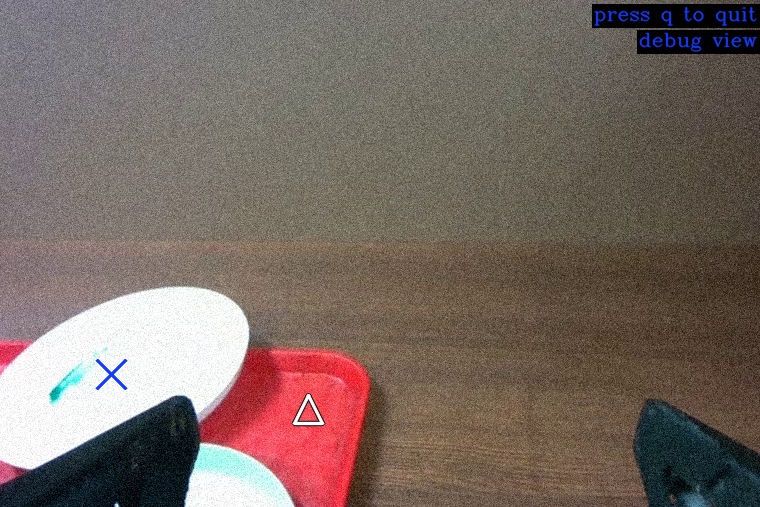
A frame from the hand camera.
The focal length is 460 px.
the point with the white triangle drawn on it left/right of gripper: left
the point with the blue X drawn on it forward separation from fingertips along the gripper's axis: 23 cm
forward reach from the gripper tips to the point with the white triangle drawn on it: 19 cm
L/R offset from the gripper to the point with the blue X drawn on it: 25 cm to the left
